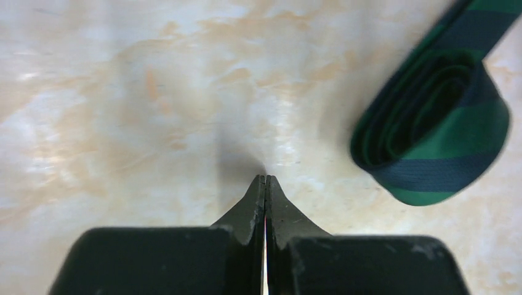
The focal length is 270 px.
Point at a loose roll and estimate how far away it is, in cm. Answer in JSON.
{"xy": [431, 141], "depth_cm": 11.9}
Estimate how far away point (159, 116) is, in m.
0.126
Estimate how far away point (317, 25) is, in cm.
13.6
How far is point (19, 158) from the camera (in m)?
0.113
